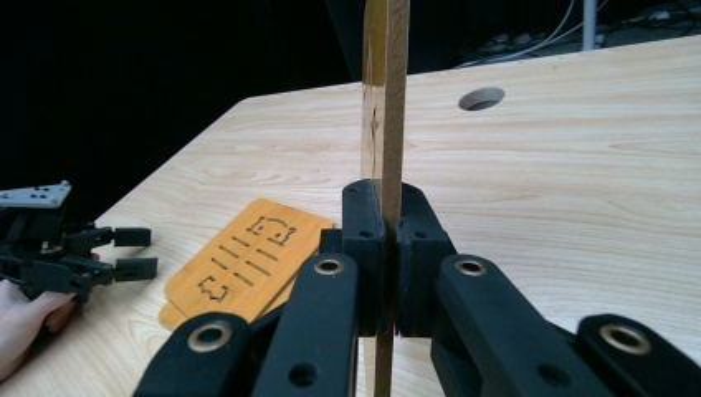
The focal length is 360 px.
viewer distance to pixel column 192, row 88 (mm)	1152
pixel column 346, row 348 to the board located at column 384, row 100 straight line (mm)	51
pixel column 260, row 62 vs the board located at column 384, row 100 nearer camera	board located at column 384, row 100
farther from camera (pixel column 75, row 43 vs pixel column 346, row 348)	pixel column 75, row 43
